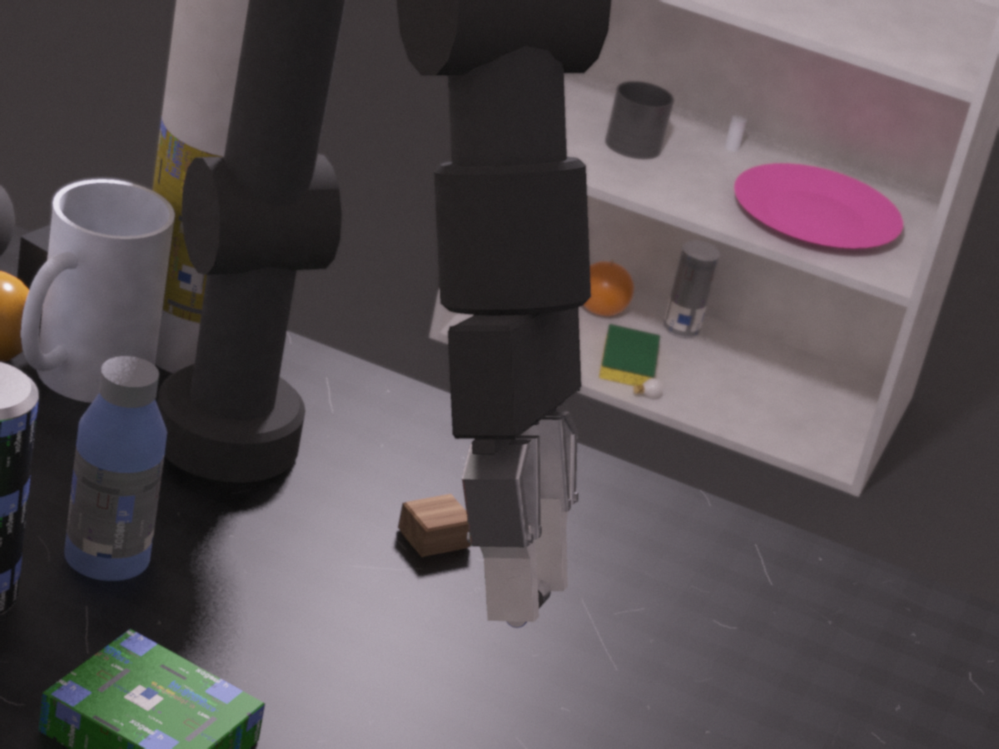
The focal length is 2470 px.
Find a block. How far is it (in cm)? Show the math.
Location: (434, 524)
Opposite edges: (427, 497), (437, 552)
Span in pixels = sqrt((437 - 427)**2 + (552 - 497)**2) = 56 px
Actual span ~ 3.3 cm
Depth = focal length * actual span / span in pixels = 2470 * 3.3 / 56 = 145.6 cm
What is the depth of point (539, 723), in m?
1.304
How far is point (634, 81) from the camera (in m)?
3.318
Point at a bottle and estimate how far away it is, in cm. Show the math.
Location: (116, 473)
Opposite edges: (104, 579), (131, 356)
Span in pixels = sqrt((131 - 104)**2 + (579 - 356)**2) = 225 px
Actual span ~ 12.6 cm
Depth = focal length * actual span / span in pixels = 2470 * 12.6 / 225 = 138.3 cm
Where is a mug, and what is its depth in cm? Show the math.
Location: (98, 284)
Opposite edges: (80, 400), (109, 179)
Span in pixels = sqrt((109 - 80)**2 + (400 - 179)**2) = 223 px
Actual span ~ 13.3 cm
Depth = focal length * actual span / span in pixels = 2470 * 13.3 / 223 = 147.3 cm
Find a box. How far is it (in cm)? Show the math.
Location: (147, 703)
Opposite edges: (47, 689), (239, 689)
Span in pixels = 239 - 47 = 192 px
Actual span ~ 9.5 cm
Depth = focal length * actual span / span in pixels = 2470 * 9.5 / 192 = 122.2 cm
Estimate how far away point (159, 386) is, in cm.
151.2
